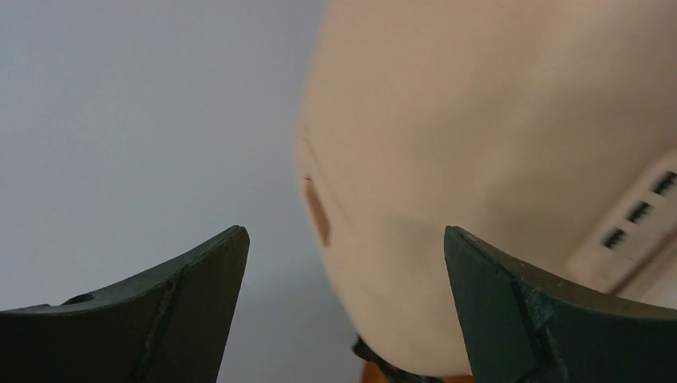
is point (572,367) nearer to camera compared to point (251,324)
Yes
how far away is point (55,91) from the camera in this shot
Approx. 37.4 cm
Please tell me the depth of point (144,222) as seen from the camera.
Approx. 43.6 cm
